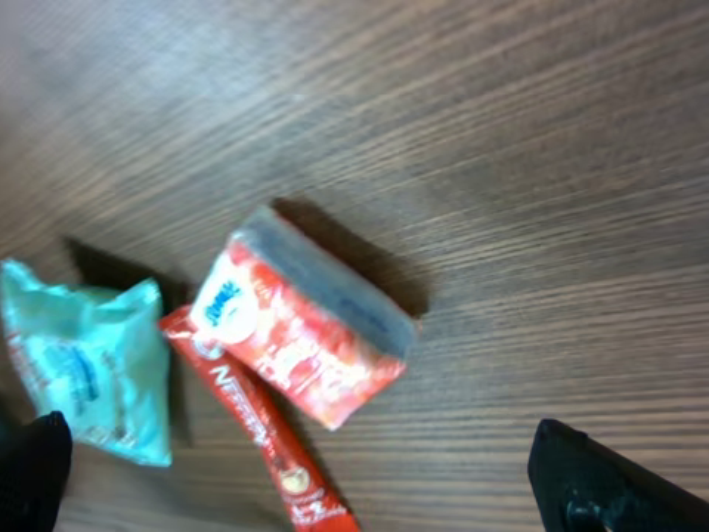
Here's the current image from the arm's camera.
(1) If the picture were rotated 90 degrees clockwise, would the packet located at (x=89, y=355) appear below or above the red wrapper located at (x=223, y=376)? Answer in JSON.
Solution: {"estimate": "above"}
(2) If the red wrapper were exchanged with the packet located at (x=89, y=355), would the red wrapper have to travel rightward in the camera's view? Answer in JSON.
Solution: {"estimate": "no"}
